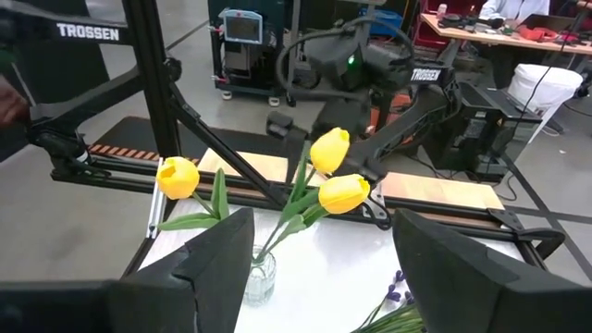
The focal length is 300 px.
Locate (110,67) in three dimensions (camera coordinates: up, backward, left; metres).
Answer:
(1.049, -3.069, 1.944)

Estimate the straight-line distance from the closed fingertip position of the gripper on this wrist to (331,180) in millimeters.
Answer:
178

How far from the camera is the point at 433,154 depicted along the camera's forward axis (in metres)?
2.302

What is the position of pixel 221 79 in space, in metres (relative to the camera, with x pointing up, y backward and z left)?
(0.819, -2.739, 0.701)

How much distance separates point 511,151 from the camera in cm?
212.4

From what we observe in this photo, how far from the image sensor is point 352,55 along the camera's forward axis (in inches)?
14.81

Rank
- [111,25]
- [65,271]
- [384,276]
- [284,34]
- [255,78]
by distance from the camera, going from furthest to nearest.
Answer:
[255,78] → [284,34] → [65,271] → [384,276] → [111,25]

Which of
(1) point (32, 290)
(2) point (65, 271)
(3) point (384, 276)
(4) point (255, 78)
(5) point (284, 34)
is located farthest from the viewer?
(4) point (255, 78)

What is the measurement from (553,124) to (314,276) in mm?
3677

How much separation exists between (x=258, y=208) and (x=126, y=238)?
123.5cm

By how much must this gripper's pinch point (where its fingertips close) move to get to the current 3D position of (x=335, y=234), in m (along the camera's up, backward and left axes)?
(-0.115, -0.491, -0.065)

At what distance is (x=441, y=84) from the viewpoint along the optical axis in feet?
1.913

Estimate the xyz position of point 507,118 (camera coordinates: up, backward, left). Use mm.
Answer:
(314, -1887, -1339)

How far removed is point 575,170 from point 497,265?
3.243 meters

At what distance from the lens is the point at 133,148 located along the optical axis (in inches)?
82.59

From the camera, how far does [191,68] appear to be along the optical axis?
10.720ft

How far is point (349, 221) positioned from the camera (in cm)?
63.0

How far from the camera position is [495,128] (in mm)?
1972

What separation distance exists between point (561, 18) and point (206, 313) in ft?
12.113

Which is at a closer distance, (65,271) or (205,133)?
(205,133)

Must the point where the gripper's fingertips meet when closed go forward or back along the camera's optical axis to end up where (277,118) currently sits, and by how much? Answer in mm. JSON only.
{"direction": "forward", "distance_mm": 302}

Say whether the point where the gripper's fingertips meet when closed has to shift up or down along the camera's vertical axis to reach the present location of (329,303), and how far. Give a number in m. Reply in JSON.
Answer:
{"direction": "down", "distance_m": 0.204}

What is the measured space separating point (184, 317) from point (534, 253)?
74.2cm

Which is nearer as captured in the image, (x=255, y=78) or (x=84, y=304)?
(x=84, y=304)

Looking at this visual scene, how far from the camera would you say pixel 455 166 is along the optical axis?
2.215 metres

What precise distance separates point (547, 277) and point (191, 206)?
62.6cm

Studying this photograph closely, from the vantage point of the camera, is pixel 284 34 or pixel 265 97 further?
pixel 265 97
